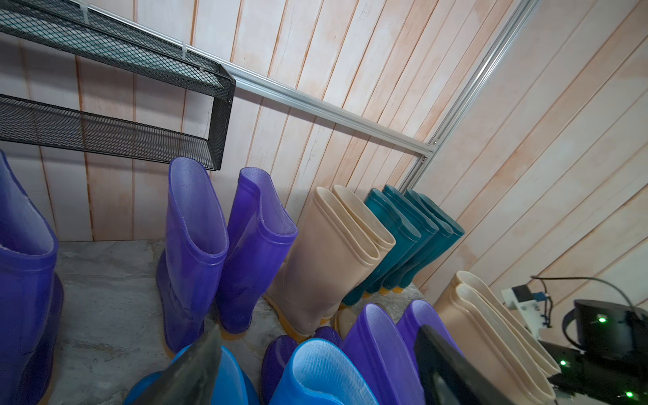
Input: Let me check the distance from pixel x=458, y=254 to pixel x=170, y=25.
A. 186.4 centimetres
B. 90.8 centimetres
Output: B. 90.8 centimetres
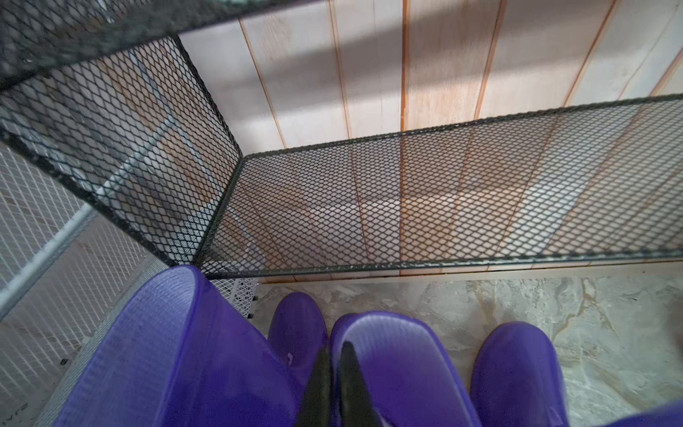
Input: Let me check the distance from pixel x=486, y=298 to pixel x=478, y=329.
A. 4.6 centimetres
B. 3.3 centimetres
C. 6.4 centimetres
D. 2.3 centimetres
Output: A. 4.6 centimetres
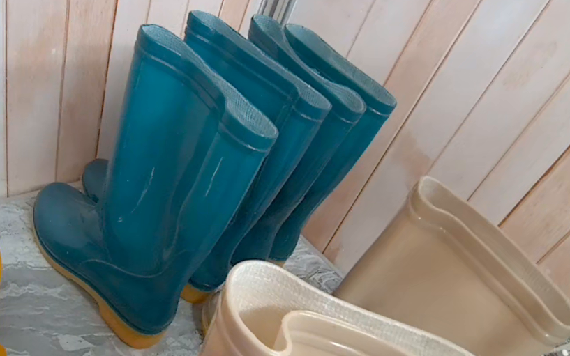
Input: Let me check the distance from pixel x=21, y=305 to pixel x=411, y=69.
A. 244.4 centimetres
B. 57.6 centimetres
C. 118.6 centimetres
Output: B. 57.6 centimetres
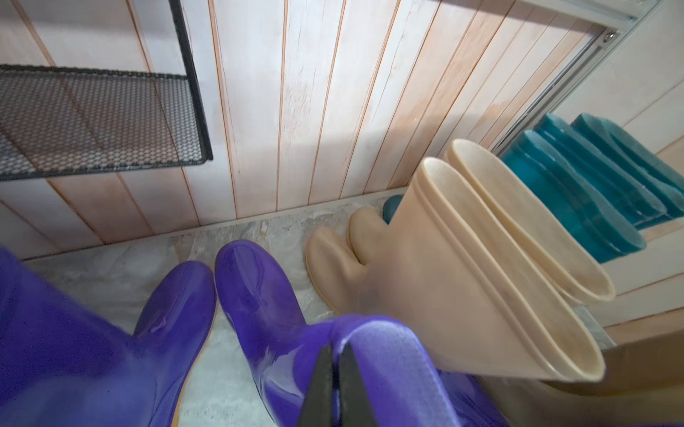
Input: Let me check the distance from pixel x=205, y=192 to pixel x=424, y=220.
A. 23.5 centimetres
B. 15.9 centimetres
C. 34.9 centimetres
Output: C. 34.9 centimetres
